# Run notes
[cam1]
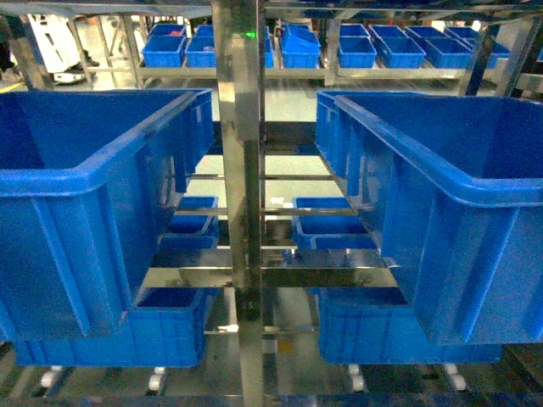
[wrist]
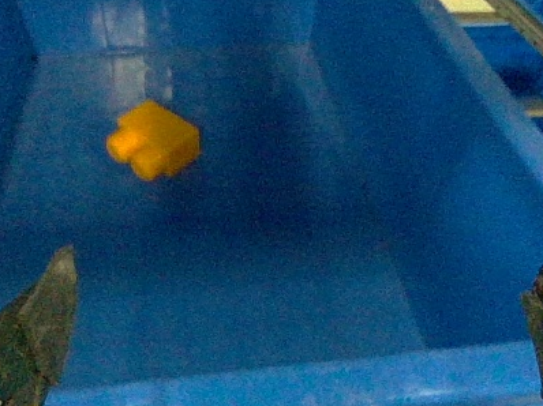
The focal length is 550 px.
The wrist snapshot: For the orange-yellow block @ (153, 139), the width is 7 centimeters.
